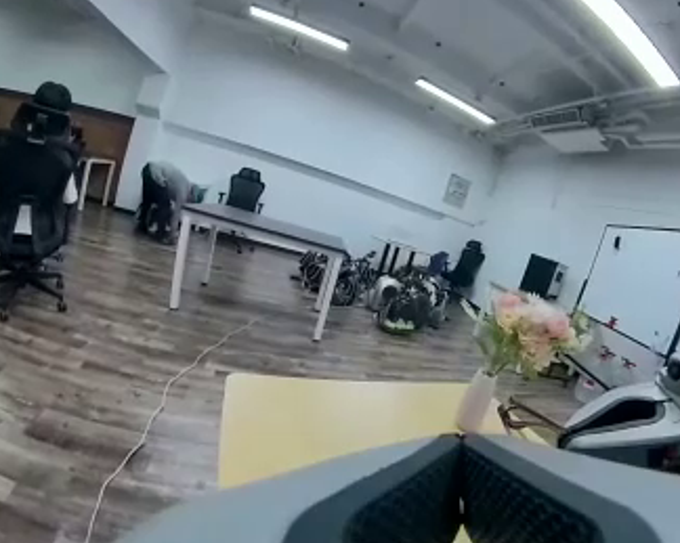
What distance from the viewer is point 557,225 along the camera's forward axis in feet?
12.669

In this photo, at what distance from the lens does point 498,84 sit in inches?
154.43

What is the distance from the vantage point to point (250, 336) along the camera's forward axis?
2458mm

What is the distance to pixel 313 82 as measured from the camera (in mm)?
4896

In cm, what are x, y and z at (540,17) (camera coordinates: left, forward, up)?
(-177.6, 228.4, 267.9)

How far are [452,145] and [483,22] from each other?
2.649 m

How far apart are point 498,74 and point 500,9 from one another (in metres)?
1.277

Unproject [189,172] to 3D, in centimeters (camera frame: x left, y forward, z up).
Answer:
(241.7, 509.3, 151.6)

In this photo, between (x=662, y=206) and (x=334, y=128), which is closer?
(x=662, y=206)

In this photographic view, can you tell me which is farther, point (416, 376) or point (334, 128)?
point (334, 128)

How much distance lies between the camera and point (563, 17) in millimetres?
2045

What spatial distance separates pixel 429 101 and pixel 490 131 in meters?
1.227

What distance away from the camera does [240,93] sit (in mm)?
4844

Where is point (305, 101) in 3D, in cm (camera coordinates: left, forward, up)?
(67.4, 496.7, 268.4)

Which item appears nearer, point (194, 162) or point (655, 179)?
point (655, 179)

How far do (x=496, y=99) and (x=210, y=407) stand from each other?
16.317 feet

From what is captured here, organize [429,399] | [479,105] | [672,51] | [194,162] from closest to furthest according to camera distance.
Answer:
1. [429,399]
2. [672,51]
3. [479,105]
4. [194,162]

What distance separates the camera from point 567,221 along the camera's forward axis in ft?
12.026

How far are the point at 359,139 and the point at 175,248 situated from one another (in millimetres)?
3203

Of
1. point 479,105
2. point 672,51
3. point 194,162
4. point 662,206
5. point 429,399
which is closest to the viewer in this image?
point 429,399

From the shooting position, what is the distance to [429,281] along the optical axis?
427.6cm

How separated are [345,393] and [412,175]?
5318mm

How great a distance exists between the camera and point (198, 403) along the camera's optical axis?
1.595 metres
